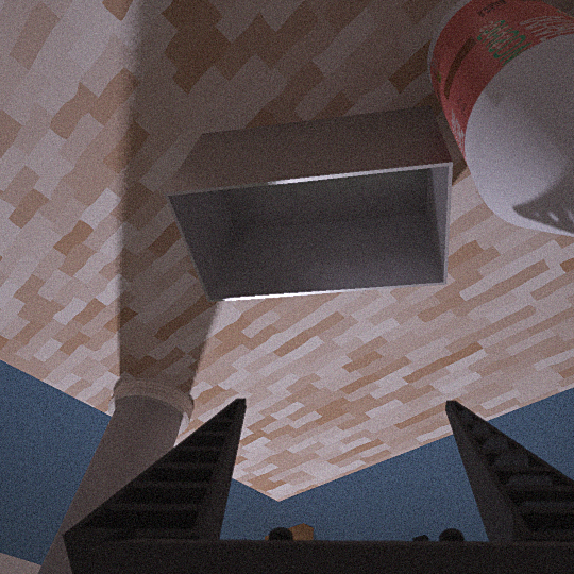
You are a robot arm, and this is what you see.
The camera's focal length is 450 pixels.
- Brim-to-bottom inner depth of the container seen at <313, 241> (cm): 8.1
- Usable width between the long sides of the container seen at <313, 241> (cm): 7.7
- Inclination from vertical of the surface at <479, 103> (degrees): 0
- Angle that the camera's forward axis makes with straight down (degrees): 41
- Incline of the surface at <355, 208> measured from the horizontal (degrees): 0
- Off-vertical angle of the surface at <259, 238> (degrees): 0
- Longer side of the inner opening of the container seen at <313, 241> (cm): 15.0
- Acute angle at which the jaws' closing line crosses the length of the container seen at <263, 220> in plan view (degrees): 9
